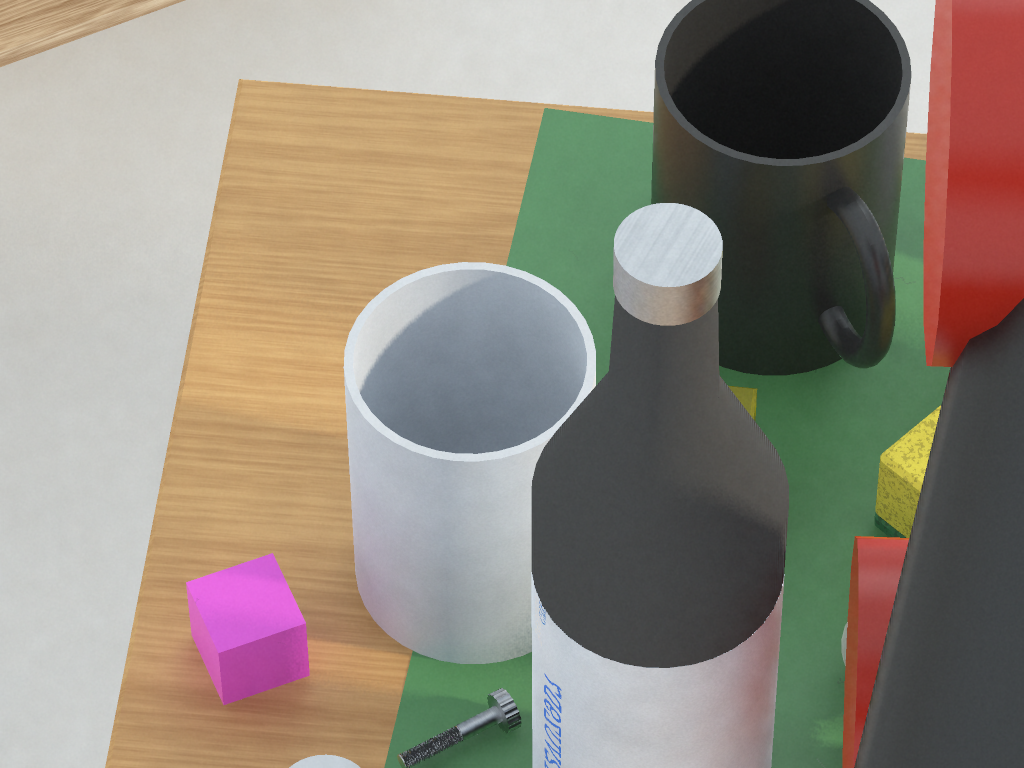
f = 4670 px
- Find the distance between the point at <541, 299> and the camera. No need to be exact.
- 1.5 meters
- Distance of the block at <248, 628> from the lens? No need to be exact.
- 1.5 meters
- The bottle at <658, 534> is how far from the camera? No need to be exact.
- 1.3 meters
